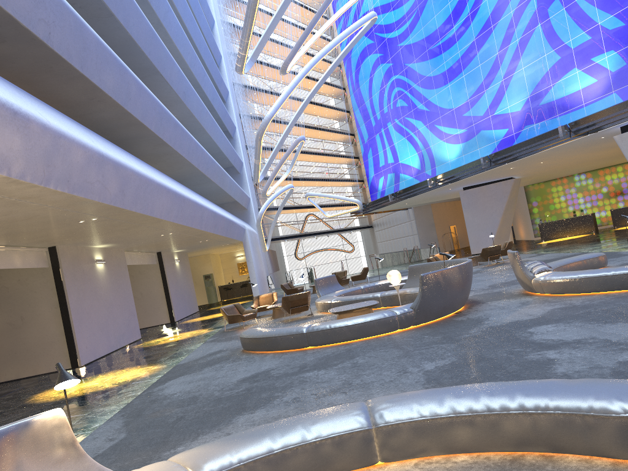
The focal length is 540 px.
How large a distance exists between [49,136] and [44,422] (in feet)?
16.7

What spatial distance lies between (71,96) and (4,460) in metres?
11.7

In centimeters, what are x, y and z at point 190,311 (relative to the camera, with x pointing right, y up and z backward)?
(-664, -307, -2919)

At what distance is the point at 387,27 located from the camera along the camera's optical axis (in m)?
34.1

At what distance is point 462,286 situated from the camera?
1105 centimetres

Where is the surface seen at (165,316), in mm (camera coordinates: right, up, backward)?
(-7087, -2958, -25902)

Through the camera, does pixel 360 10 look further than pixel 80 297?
Yes

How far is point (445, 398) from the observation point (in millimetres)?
4219

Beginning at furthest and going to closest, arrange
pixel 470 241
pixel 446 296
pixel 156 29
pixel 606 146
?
1. pixel 470 241
2. pixel 606 146
3. pixel 156 29
4. pixel 446 296

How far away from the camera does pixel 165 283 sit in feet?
84.9

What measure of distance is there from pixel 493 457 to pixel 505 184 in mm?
29865

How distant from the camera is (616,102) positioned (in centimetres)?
1983

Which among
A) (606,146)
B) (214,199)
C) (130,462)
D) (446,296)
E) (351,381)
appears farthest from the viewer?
(214,199)

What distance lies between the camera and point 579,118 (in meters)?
21.5

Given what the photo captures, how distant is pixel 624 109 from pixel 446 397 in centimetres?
1744

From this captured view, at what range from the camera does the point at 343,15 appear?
39.6m

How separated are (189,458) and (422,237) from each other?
43.0 metres

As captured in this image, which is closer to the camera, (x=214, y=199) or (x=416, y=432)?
(x=416, y=432)

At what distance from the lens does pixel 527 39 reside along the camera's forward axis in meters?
23.3

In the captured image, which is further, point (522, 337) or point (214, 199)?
point (214, 199)

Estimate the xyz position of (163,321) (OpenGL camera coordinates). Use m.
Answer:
(-7.17, -3.19, -25.90)

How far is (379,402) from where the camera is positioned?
443 cm

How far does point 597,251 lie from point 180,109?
17.5 m
